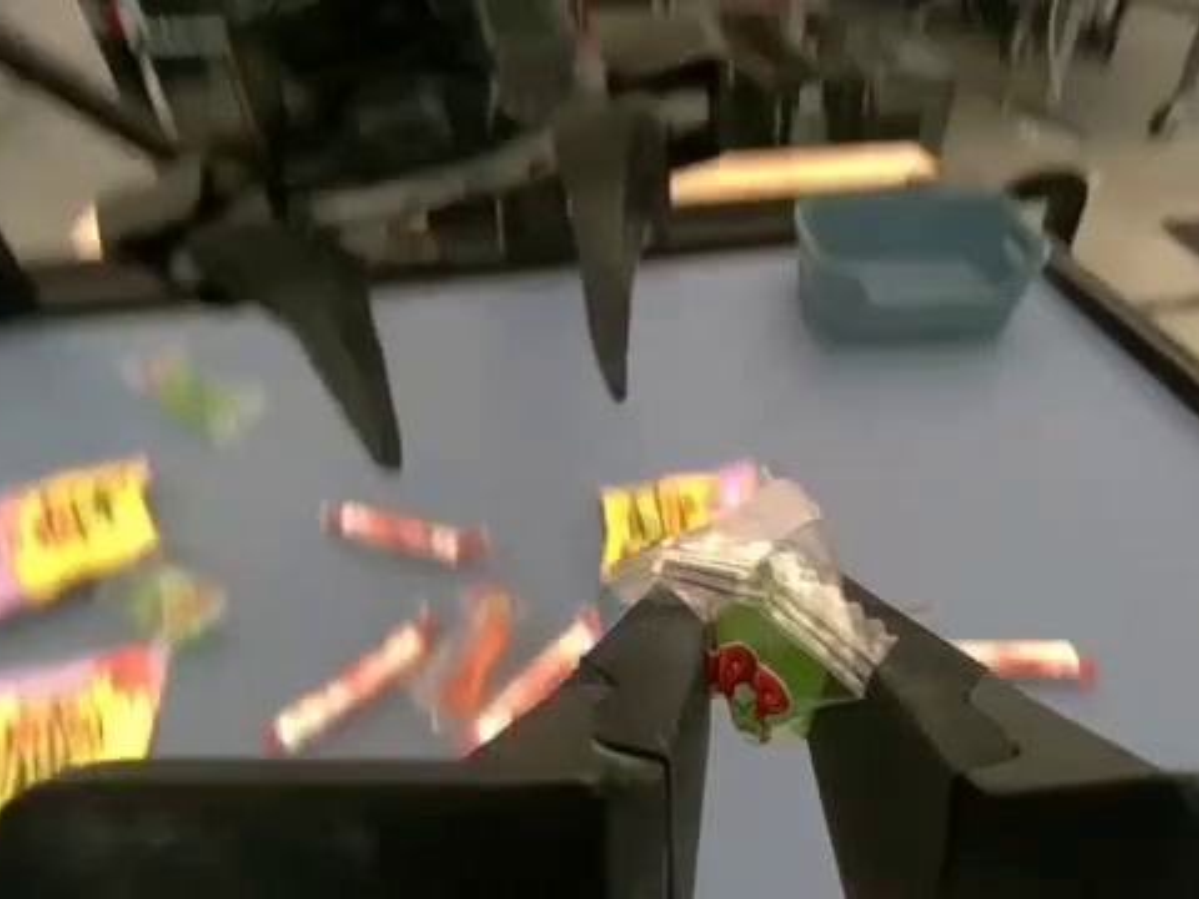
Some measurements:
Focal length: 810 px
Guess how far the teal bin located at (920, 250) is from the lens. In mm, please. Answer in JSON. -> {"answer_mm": 586}
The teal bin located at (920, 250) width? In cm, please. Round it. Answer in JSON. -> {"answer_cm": 16}
